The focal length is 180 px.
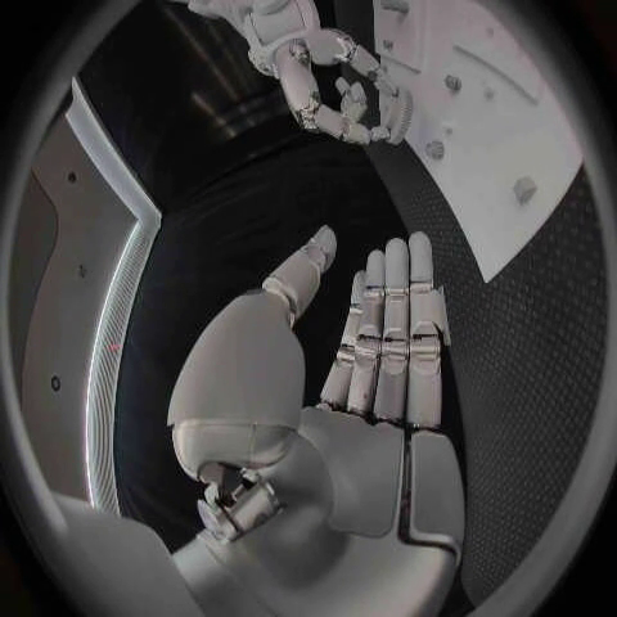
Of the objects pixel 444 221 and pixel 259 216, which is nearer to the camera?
pixel 444 221

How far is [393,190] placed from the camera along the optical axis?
36.3 centimetres

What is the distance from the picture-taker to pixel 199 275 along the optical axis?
0.954m

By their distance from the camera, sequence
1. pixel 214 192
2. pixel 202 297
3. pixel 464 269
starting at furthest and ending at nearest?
1. pixel 214 192
2. pixel 202 297
3. pixel 464 269

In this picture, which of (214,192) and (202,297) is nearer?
(202,297)

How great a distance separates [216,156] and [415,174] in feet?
4.947

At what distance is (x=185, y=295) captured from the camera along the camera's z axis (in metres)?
0.934

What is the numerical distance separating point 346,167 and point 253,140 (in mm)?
746

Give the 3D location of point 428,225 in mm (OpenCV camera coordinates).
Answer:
(216, -121, 263)

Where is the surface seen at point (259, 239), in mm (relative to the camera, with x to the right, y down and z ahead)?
(-291, -309, 932)

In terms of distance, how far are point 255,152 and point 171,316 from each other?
3.863 ft

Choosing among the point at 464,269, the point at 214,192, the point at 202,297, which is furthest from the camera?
the point at 214,192

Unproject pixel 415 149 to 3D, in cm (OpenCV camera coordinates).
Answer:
(18.1, -21.9, 22.1)

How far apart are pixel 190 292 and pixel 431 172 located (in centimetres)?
118.1

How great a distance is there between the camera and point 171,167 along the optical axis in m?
1.012

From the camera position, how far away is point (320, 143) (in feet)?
3.859

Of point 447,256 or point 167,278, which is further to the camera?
point 167,278

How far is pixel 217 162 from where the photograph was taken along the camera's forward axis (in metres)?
1.150

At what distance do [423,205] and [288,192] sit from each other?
952mm

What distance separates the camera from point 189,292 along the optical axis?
93.2 centimetres

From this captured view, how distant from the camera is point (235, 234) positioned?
995 mm

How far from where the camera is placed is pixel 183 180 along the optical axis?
1160 mm

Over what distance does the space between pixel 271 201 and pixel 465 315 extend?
1109mm
